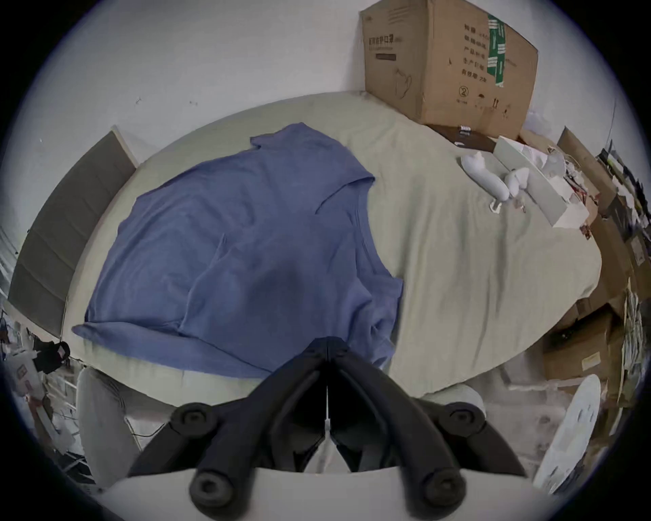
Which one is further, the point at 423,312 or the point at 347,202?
the point at 347,202

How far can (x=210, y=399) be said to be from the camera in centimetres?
14.6

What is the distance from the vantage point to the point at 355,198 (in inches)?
10.61

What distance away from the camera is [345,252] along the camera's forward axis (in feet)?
0.724

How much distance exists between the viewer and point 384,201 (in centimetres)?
26.2

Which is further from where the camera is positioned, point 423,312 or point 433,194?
point 433,194

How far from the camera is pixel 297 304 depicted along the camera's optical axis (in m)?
0.192

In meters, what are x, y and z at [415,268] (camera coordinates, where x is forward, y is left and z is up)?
(0.203, -0.102, -0.008)

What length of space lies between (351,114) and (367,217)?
0.472 meters

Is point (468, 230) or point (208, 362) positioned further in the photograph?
point (468, 230)

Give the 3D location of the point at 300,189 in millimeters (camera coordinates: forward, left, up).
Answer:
(291, 39, 114)

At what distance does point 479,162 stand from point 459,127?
32.6 centimetres

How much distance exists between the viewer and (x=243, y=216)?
0.274 metres

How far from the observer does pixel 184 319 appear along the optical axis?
189 millimetres

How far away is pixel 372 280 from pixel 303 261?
0.259 ft

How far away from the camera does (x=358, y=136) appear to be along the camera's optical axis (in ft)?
1.263

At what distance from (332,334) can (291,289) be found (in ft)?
0.213

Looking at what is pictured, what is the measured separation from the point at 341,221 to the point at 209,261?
0.190m

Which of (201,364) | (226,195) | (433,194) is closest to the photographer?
(201,364)

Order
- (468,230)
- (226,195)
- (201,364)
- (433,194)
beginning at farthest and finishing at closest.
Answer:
(226,195) → (433,194) → (468,230) → (201,364)

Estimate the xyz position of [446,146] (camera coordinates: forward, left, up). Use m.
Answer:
(0.357, -0.296, 0.280)

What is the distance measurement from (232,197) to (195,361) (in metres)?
0.267

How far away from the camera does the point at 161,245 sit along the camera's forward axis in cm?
27.4
